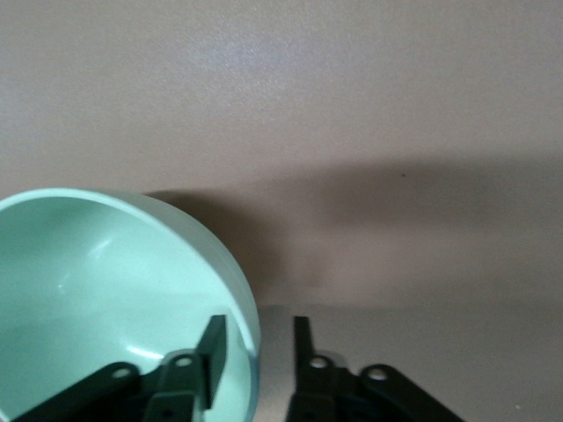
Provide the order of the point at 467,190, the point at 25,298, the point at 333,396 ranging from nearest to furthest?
1. the point at 333,396
2. the point at 467,190
3. the point at 25,298

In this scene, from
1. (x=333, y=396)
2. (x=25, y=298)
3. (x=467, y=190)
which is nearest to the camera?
(x=333, y=396)

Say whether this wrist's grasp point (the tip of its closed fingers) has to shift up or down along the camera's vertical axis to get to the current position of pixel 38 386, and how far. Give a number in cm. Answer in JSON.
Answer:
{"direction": "down", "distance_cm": 2.5}

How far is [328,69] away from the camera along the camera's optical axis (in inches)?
5.64

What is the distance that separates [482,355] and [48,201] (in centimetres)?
20.6

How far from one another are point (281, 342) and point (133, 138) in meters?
0.130

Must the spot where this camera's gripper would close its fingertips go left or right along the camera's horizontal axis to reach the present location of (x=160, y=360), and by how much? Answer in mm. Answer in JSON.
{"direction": "left", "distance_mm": 59}

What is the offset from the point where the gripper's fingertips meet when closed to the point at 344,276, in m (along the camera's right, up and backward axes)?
(0.040, 0.029, -0.001)

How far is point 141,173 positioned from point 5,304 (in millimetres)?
87

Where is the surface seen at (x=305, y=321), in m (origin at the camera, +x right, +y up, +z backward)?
(0.010, -0.048, -0.151)

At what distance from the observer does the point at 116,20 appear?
0.510 ft

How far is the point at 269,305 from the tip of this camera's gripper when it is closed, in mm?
18

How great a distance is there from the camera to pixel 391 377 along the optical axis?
0.107 meters

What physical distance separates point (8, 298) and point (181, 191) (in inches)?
3.72

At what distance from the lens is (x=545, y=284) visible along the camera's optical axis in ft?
0.486

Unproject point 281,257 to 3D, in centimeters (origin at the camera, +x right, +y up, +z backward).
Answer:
(-0.1, -2.2, -16.9)

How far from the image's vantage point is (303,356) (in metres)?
0.123

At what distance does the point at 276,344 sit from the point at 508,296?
0.114 m

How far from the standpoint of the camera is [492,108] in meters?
0.135

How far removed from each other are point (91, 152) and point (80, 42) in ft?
0.171

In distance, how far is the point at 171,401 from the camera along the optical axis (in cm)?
9.1

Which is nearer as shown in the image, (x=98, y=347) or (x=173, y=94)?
(x=173, y=94)

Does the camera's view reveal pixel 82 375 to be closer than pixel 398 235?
No

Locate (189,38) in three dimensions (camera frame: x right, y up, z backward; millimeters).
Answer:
(-42, 78, -151)

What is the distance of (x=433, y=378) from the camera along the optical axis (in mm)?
170

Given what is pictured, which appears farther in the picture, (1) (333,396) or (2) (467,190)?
(2) (467,190)

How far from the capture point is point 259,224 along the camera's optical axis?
0.167m
